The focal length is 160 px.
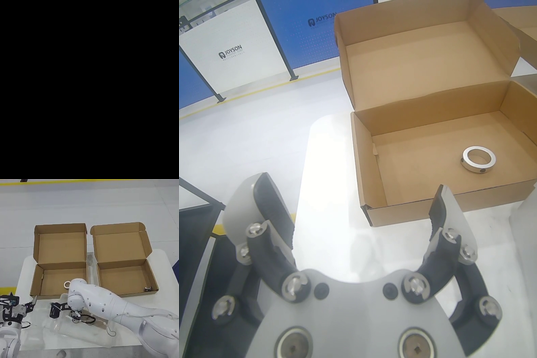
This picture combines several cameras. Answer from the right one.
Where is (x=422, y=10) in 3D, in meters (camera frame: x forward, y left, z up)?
(0.345, -0.145, 0.384)

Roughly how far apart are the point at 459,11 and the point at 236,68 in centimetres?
341.6

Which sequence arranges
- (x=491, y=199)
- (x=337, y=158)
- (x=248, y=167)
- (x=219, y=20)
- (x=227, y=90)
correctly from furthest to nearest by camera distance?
(x=227, y=90)
(x=219, y=20)
(x=248, y=167)
(x=337, y=158)
(x=491, y=199)

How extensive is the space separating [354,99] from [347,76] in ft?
0.175

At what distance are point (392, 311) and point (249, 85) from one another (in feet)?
12.252

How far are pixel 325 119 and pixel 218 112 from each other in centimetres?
325.1

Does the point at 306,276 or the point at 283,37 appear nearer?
the point at 306,276

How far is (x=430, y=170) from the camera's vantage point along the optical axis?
0.285 meters

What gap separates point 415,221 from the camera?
242 mm

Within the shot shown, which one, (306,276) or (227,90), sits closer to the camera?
(306,276)

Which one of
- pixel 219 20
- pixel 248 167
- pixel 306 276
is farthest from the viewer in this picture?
pixel 219 20

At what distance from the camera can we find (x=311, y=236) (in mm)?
260

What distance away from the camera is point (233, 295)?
2.39 inches

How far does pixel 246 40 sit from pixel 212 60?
715mm

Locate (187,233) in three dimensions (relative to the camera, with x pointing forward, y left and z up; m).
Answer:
(0.647, 0.745, -0.239)

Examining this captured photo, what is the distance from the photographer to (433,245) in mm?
80

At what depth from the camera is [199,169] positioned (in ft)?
5.645

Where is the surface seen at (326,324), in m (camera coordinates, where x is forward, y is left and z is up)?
(0.050, 0.010, -0.047)

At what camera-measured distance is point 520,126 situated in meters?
0.293

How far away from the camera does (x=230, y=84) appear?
271.0cm

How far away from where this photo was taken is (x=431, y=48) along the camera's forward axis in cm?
34.3

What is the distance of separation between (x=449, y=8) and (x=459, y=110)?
24.9cm
